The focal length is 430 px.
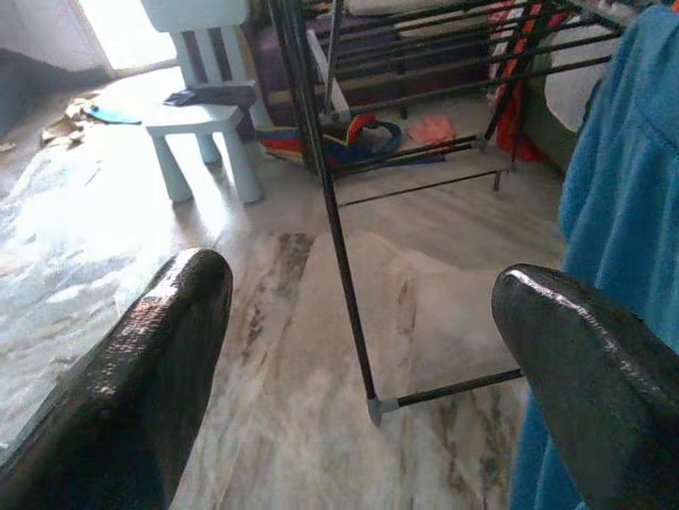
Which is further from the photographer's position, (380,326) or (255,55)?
(255,55)

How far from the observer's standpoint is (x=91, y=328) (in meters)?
1.035

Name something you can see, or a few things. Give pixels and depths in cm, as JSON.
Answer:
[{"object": "rack leg", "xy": [340, 235], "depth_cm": 62.5}]

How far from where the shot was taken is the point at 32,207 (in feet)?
4.710

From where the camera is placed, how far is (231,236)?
1.196 metres

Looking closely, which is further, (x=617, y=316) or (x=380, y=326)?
(x=380, y=326)

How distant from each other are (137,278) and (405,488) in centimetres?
83.7

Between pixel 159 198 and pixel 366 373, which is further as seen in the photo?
pixel 159 198

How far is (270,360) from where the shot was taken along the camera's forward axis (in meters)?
0.905

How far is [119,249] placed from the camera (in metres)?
1.226

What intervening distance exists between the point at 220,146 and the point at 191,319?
1.471 m

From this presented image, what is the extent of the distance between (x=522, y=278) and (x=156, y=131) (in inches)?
49.28

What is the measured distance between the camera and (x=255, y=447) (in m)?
0.784

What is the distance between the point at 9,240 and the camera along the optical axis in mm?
1329

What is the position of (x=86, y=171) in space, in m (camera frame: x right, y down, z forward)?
(-0.922, -0.292, 1.548)

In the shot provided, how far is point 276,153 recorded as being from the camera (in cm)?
123.4

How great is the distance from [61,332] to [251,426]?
22.75 inches

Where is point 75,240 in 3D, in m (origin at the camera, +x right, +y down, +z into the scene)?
(-0.795, -0.035, 1.281)
